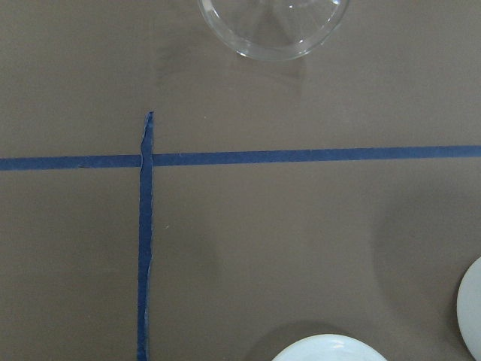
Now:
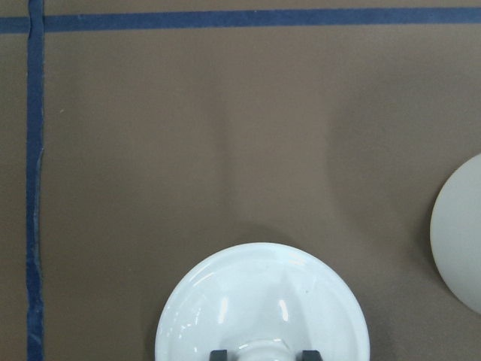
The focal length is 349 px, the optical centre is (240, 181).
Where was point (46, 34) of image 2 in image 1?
[154, 168]
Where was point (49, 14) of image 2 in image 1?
[157, 153]
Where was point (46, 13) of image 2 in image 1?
[154, 152]
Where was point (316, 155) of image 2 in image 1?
[364, 257]
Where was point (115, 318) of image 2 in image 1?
out of view
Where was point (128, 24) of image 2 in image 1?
[218, 160]
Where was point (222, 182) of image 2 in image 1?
[294, 281]
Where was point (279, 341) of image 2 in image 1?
out of view
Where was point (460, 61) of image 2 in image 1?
[461, 183]
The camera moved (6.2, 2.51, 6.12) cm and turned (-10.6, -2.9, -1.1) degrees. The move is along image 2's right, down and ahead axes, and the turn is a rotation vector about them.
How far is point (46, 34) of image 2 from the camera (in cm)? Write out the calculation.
In image 1: (154, 168)
Lens distortion: small
Corrected for the turn = (154, 168) rotated by (10.6, 2.9, 1.1) degrees = (172, 101)
Disparity in x = 172 - 46 = 126 px
Pixels from centre = 172 - 240 = -68 px
Depth = (focal length * move right - pixels from centre * move ahead) / disparity = (349 * 6.2 - (-68) * 6.12) / 126 = (2163.8 - (-416.16)) / 126 = 2579.96 / 126 = 20.5 cm
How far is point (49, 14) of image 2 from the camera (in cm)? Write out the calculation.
In image 1: (157, 153)
Lens distortion: small
Corrected for the turn = (157, 153) rotated by (10.6, 2.9, 1.1) degrees = (174, 85)
Disparity in x = 174 - 49 = 125 px
Pixels from centre = 174 - 240 = -66 px
Depth = (focal length * move right - pixels from centre * move ahead) / disparity = (349 * 6.2 - (-66) * 6.12) / 125 = (2163.8 - (-403.92)) / 125 = 2567.72 / 125 = 20.5 cm
